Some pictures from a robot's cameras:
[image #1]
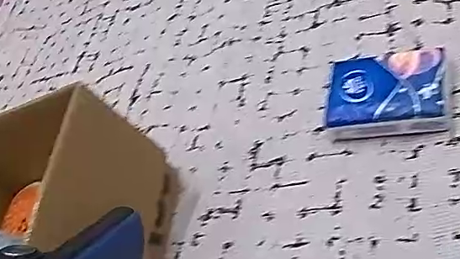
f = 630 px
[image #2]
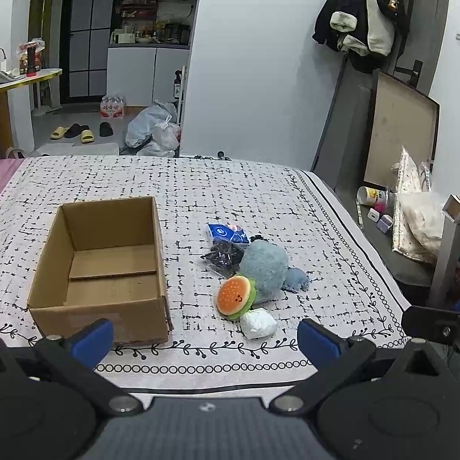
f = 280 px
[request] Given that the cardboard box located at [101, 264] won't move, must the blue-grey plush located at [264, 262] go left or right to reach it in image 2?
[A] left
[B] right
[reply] A
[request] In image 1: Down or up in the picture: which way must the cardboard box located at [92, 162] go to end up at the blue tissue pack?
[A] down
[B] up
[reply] B
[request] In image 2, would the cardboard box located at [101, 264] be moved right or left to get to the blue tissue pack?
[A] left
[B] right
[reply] B
